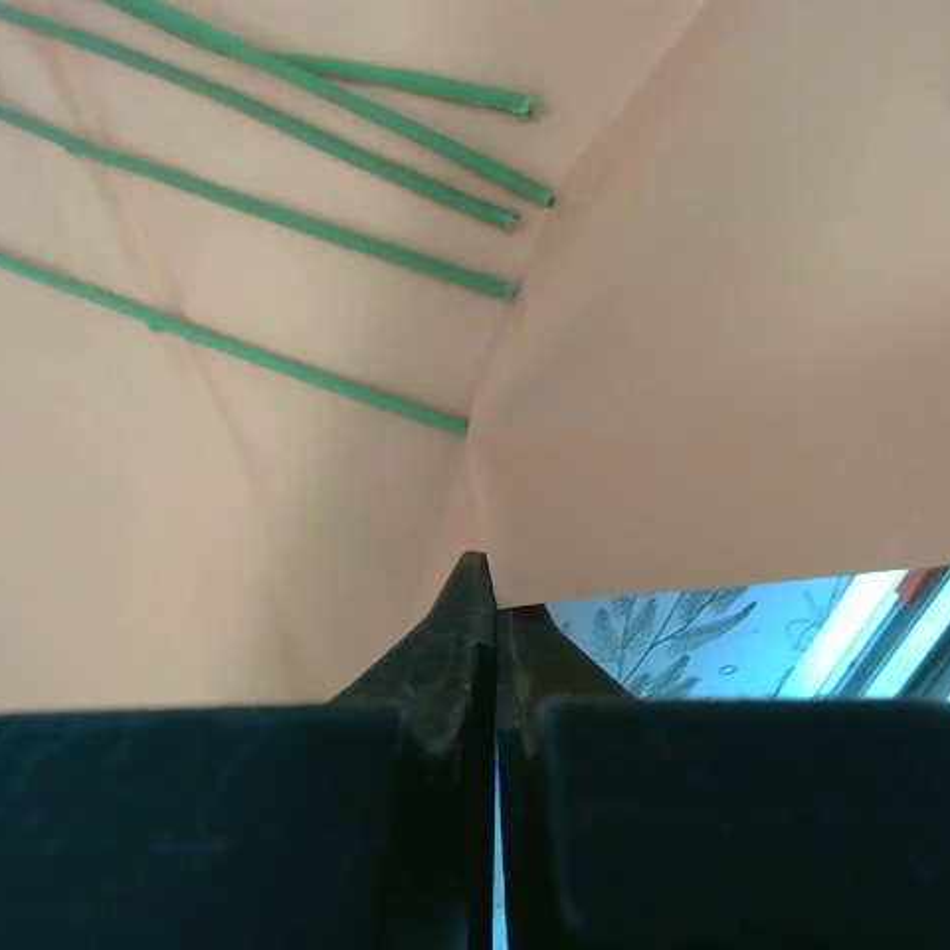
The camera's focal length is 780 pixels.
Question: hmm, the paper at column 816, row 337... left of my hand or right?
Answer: Relative to my fingers, the paper at column 816, row 337 is on my right.

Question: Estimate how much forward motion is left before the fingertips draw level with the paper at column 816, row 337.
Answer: The axial distance from the jaws to the paper at column 816, row 337 is 0.075 m.

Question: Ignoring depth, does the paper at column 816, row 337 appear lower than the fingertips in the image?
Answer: No.

